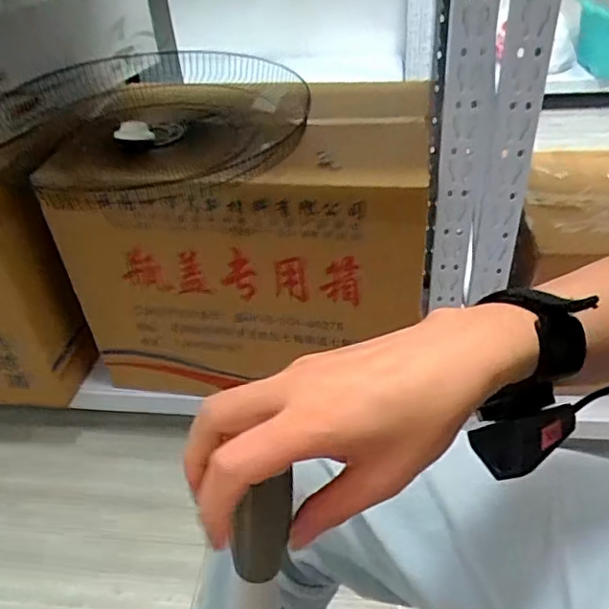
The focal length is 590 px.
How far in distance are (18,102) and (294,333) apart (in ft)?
2.27

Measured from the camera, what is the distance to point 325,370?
10.73 inches

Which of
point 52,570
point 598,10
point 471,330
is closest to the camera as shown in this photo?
point 471,330

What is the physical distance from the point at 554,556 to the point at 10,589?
43.76 inches

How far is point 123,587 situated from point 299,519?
0.89 m

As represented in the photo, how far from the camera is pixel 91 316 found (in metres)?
1.10

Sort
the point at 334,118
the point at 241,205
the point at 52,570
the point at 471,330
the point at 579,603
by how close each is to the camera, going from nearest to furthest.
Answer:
the point at 471,330, the point at 579,603, the point at 241,205, the point at 334,118, the point at 52,570

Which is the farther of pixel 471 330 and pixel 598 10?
pixel 598 10

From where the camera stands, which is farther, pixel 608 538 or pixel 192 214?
pixel 192 214

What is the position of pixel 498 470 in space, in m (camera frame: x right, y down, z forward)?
(0.105, 0.090, 0.319)

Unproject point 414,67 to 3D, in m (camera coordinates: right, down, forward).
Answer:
(0.429, -0.928, 2.310)

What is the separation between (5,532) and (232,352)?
0.57 metres

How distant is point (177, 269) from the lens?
100.4 cm

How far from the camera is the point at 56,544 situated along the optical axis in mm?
1128

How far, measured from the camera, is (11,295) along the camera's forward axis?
3.471ft

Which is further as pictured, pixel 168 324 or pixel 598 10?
pixel 598 10

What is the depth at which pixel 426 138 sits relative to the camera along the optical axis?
3.281 feet

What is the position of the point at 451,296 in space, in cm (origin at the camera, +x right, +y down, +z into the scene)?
(22.9, -1.3, 92.1)

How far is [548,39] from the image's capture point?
25.76 inches

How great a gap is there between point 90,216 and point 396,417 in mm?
797

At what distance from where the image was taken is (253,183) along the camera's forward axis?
2.770 ft

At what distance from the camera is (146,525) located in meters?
1.12

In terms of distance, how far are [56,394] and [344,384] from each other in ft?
3.60
